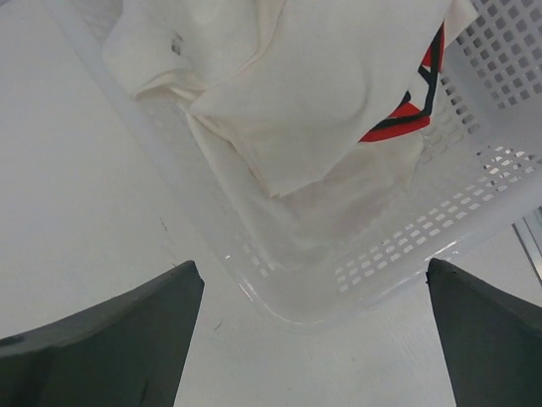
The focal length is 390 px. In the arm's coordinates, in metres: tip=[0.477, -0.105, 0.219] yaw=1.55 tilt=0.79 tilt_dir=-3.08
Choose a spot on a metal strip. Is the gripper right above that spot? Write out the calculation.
Metal strip: at (539, 230)
Spot straight below the gripper: (334, 221)
Gap right in the image: about 0.183 m
Gap up in the image: about -0.010 m
Image right, in the arm's axes = (cos(yaw), sin(yaw)) = (cos(1.55), sin(1.55)) = (0.021, 1.000)
Image up, in the arm's axes = (-sin(yaw), cos(yaw)) = (-1.000, 0.021)
Move = gap right * image right + gap up * image up = 0.183 * (0.021, 1.000) + (-0.010) * (-1.000, 0.021) = (0.014, 0.183) m
Target = tip + move = (0.477, -0.105) + (0.014, 0.183) = (0.491, 0.078) m
Length of the move = sqrt(0.014^2 + 0.183^2) = 0.184 m
Lined up (within 0.02 m)? 0.184 >= 0.02, so no
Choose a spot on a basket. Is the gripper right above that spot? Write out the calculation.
Basket: at (530, 110)
Spot straight below the gripper: (334, 221)
Gap right in the image: about 0.148 m
Gap up in the image: about 0.086 m
Image right, in the arm's axes = (cos(yaw), sin(yaw)) = (cos(1.55), sin(1.55)) = (0.021, 1.000)
Image up, in the arm's axes = (-sin(yaw), cos(yaw)) = (-1.000, 0.021)
Move = gap right * image right + gap up * image up = 0.148 * (0.021, 1.000) + 0.086 * (-1.000, 0.021) = (-0.083, 0.150) m
Target = tip + move = (0.477, -0.105) + (-0.083, 0.150) = (0.394, 0.045) m
Length of the move = sqrt((-0.083)^2 + 0.150^2) = 0.171 m
Lined up (within 0.02 m)? 0.171 >= 0.02, so no
